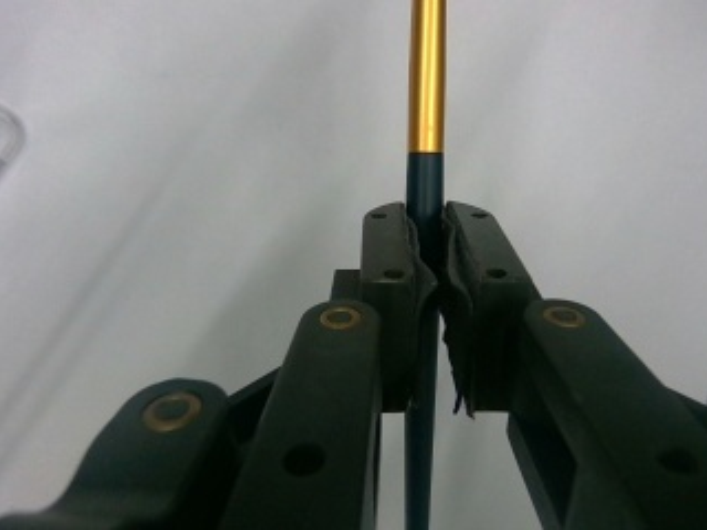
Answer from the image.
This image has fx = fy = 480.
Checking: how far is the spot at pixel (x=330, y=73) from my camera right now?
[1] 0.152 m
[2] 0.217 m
[1] 0.152 m
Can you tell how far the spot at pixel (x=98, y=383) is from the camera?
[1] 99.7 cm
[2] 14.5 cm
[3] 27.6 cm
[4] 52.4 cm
[2] 14.5 cm
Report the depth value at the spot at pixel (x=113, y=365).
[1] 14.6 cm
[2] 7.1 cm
[1] 14.6 cm
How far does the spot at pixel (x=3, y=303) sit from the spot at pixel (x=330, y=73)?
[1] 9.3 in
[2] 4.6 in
[2] 4.6 in
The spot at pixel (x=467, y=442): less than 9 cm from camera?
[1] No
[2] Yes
[1] No
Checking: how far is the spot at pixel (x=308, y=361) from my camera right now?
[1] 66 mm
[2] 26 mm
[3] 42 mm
[1] 66 mm
